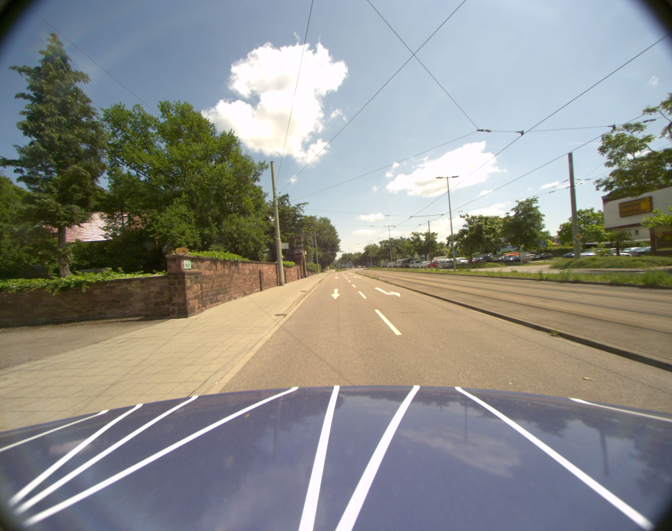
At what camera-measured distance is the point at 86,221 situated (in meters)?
9.92

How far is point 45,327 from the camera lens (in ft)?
26.3

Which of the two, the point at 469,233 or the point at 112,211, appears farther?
the point at 469,233

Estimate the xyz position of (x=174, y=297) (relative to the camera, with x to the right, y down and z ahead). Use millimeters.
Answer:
(-5248, 933, 7601)

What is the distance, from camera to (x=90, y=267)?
27.0 meters

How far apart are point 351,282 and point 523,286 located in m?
13.1

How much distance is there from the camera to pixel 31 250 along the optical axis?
8611 mm

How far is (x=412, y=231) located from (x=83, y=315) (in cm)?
6175

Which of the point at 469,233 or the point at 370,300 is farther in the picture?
the point at 469,233

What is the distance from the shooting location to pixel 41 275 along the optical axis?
30.3ft

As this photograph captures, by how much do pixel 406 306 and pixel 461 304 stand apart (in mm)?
1899

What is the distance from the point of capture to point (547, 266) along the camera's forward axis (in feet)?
87.2

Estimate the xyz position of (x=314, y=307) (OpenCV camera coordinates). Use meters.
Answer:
(-0.97, 1.63, 9.79)

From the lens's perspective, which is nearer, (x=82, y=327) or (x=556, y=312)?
(x=556, y=312)

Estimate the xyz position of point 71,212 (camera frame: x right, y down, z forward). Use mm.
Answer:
(-10242, -2121, 9078)

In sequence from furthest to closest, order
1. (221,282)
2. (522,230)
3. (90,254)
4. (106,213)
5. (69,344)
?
(522,230) → (90,254) → (106,213) → (221,282) → (69,344)

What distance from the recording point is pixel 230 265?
37.4 feet

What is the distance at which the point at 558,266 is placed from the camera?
22461 millimetres

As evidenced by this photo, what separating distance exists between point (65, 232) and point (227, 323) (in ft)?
29.0

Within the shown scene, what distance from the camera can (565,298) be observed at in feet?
26.8

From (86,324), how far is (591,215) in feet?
217

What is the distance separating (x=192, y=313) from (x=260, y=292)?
7339 millimetres

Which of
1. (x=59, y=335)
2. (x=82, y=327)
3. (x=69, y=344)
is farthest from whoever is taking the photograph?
(x=82, y=327)
